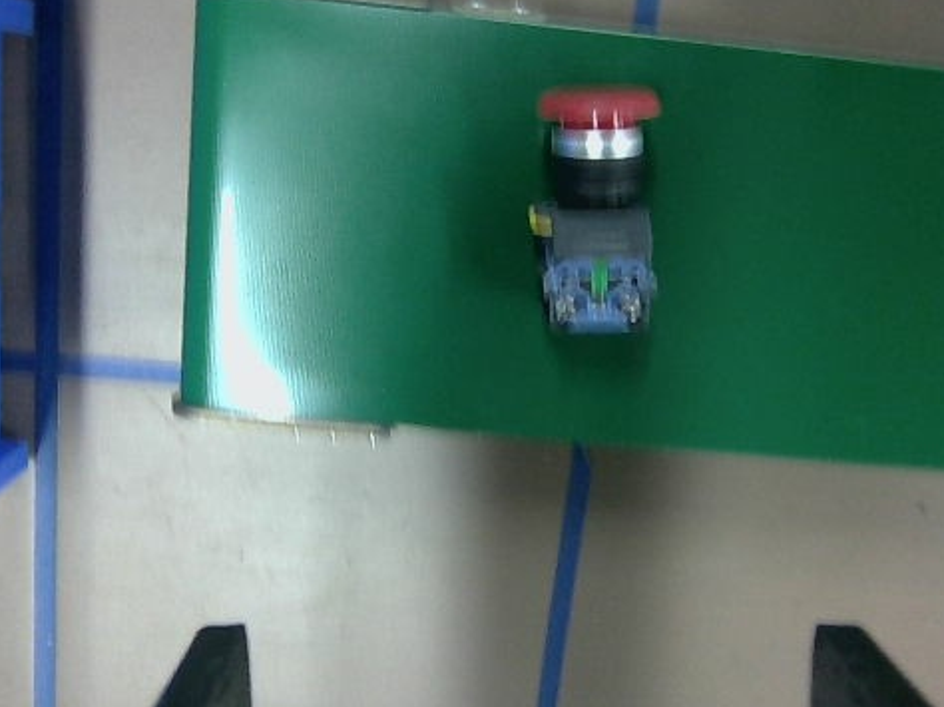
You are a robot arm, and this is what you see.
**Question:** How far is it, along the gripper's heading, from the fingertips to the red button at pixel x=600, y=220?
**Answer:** The axial distance from the jaws to the red button at pixel x=600, y=220 is 6.5in.

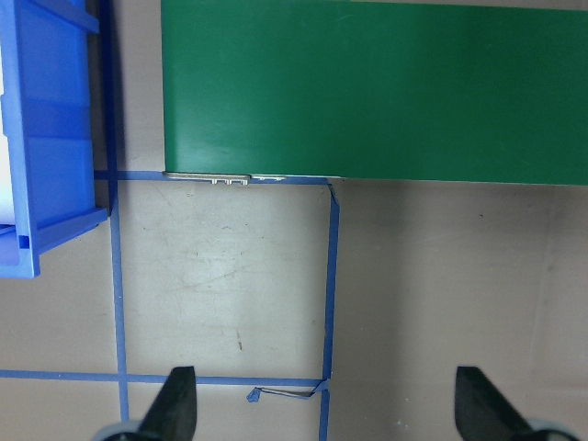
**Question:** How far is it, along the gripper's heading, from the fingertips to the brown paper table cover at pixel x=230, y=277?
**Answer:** The axial distance from the jaws to the brown paper table cover at pixel x=230, y=277 is 12.4in.

